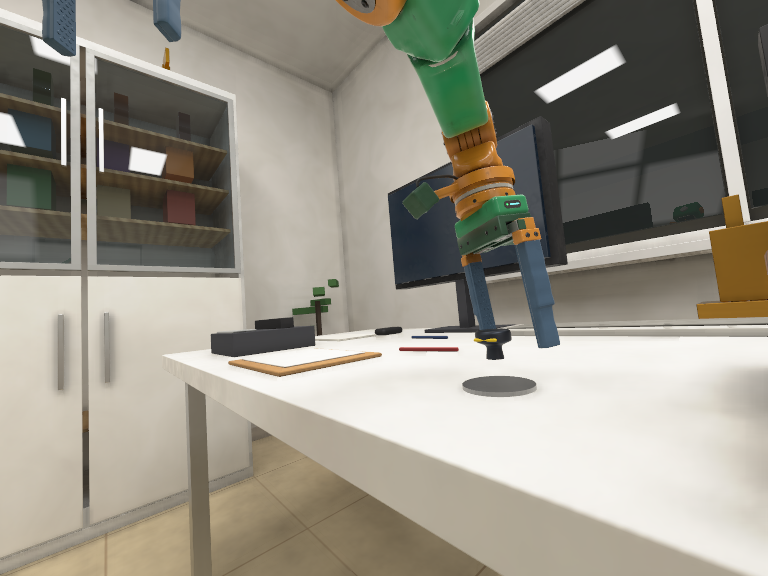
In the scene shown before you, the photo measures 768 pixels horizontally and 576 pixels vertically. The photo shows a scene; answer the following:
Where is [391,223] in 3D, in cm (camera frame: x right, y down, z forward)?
(3.0, -25.8, 126.7)

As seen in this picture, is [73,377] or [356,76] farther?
[356,76]

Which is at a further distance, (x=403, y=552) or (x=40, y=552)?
(x=40, y=552)

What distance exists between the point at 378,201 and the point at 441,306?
40.32 inches

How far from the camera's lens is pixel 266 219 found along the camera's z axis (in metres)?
2.470

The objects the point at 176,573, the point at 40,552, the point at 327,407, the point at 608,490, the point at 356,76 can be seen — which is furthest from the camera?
the point at 356,76

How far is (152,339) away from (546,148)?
69.31 inches

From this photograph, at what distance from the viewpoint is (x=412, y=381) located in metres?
0.365

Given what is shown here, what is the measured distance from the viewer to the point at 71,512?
1.259 metres

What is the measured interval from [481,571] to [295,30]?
127.77 inches

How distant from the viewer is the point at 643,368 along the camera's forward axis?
338mm

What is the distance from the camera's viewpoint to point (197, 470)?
3.315 ft

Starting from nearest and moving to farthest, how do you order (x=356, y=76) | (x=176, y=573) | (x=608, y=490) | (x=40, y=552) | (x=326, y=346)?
(x=608, y=490)
(x=326, y=346)
(x=176, y=573)
(x=40, y=552)
(x=356, y=76)

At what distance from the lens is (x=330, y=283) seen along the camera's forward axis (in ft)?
7.707

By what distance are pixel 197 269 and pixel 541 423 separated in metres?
1.792

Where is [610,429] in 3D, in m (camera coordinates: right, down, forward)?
(0.137, 0.086, 0.192)

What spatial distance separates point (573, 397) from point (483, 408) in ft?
0.253

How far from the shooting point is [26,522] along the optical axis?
1.181 m

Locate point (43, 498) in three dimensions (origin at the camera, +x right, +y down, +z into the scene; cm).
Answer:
(-130.5, 80.6, 121.5)

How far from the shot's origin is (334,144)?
9.786ft

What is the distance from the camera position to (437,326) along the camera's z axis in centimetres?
208.9

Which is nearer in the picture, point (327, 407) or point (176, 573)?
point (327, 407)

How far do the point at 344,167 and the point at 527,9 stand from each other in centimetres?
172.5
